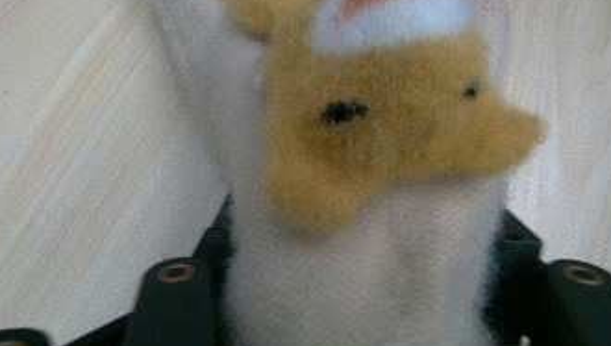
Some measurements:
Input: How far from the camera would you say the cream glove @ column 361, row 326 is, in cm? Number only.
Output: 6.6
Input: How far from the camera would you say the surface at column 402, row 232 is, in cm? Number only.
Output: 6.8
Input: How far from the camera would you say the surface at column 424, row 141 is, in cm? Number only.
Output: 6.4
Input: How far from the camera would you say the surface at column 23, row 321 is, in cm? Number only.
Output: 10.4
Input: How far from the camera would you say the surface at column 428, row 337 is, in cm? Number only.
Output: 6.7
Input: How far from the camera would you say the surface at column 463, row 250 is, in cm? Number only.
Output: 6.9
